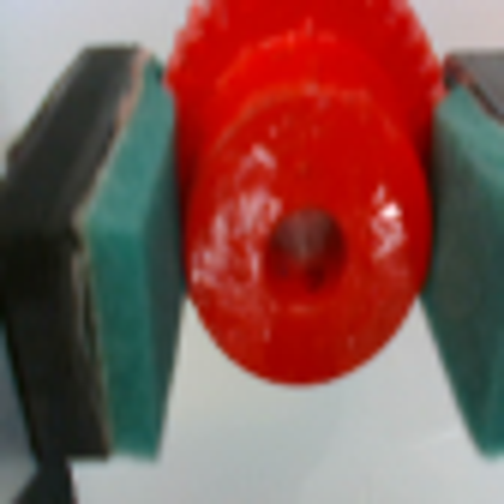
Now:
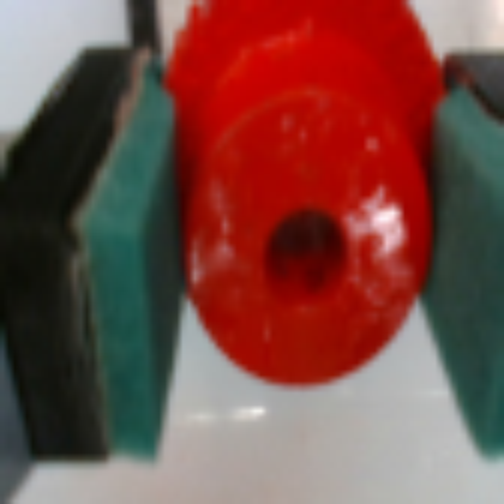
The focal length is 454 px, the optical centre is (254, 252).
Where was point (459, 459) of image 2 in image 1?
out of view
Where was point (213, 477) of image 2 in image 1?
out of view
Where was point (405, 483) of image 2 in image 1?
out of view
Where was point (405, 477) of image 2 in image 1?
out of view
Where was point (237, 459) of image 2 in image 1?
out of view
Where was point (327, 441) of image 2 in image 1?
out of view
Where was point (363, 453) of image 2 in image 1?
out of view
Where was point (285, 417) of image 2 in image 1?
out of view
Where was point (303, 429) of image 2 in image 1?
out of view
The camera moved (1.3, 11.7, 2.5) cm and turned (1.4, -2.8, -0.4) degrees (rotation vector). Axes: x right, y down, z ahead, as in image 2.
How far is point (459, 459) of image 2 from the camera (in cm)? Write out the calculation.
Same point in image 1: out of view, so can't triangulate
Depth ≈ 33.8 cm
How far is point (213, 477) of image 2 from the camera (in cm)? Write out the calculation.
Same point in image 1: out of view, so can't triangulate
Depth ≈ 32.8 cm
